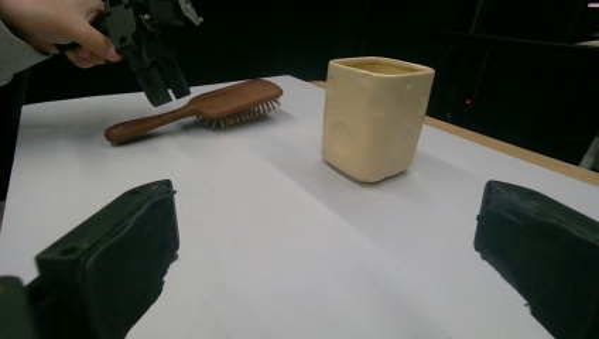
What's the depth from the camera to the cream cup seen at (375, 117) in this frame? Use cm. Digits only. 27.1
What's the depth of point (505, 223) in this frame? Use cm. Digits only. 8.0
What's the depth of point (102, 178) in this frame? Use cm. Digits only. 30.4
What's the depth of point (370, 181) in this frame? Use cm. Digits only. 30.5
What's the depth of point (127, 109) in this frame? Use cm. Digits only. 47.6
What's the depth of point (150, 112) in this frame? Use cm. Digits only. 47.4
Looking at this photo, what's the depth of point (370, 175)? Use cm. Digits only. 30.1
